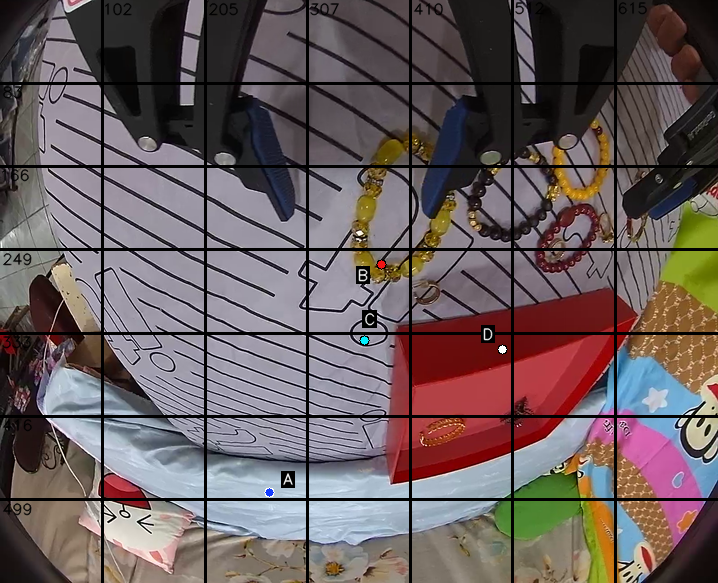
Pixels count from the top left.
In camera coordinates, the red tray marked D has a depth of 15.7 centimetres.
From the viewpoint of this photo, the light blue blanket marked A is 32.2 centimetres away.
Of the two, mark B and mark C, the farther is mark C.
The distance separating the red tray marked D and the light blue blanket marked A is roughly 40.0 centimetres.
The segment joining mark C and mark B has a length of 6.0 centimetres.
